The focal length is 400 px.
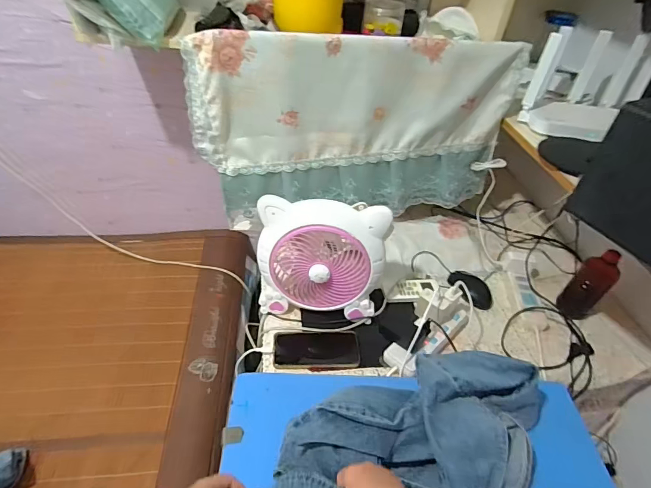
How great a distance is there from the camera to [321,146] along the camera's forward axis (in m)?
0.867

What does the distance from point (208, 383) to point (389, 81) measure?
0.838 m

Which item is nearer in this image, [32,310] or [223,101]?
[223,101]

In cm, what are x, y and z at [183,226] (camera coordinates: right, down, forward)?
(-50.1, -6.0, 139.6)

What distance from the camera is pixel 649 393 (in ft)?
2.655

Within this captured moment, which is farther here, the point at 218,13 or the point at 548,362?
the point at 218,13

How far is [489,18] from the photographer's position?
2.905ft

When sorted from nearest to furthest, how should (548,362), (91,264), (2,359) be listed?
(548,362) < (2,359) < (91,264)

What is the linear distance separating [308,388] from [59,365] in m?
0.779

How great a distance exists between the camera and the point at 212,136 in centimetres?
80.2

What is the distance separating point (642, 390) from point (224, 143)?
1010 mm

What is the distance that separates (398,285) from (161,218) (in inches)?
35.42

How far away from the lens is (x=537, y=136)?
2.625 ft

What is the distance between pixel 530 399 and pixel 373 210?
0.390 m

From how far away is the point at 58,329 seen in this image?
3.673ft

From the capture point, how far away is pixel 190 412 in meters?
0.956

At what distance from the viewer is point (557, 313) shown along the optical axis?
0.859 meters

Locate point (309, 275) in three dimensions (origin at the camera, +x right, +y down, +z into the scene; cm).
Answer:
(-3.0, 5.8, 72.4)

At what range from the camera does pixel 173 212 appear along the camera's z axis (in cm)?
136.3

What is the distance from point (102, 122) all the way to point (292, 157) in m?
0.660

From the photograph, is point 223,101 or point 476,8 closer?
point 223,101

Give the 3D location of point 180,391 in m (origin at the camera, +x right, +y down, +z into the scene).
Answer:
(-0.367, 0.376, 0.987)

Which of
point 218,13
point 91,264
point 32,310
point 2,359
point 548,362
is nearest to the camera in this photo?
point 548,362
